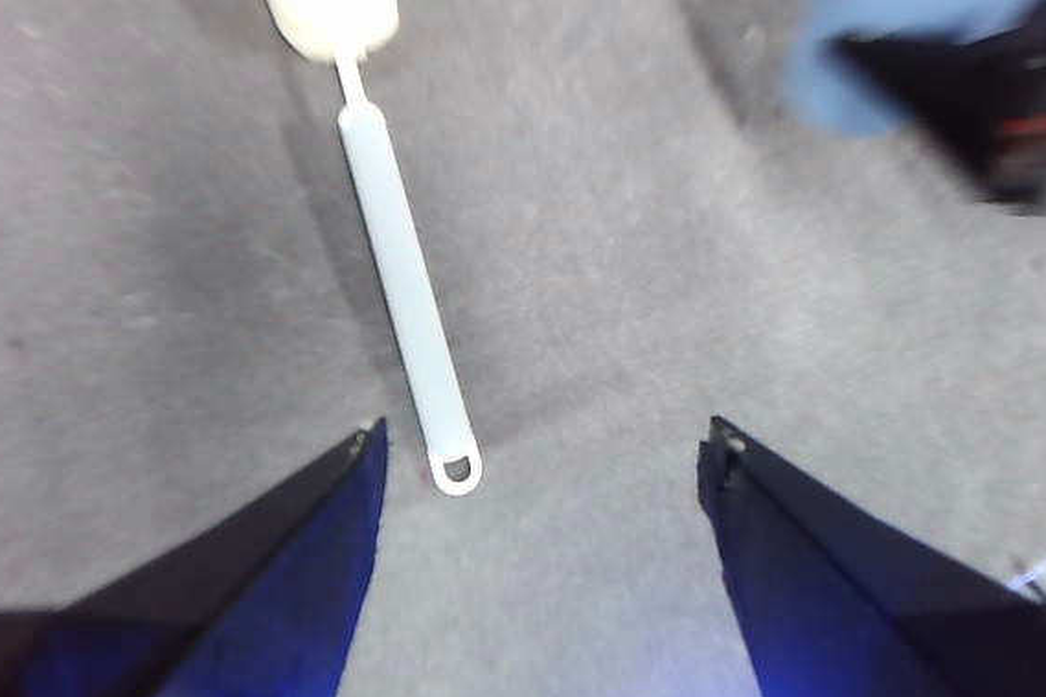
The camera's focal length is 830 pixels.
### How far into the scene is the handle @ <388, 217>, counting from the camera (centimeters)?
Depth: 34.8 cm.

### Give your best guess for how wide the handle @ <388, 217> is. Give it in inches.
Approximately 0.7 in.

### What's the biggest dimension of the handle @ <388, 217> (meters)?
Looks like 0.171 m.

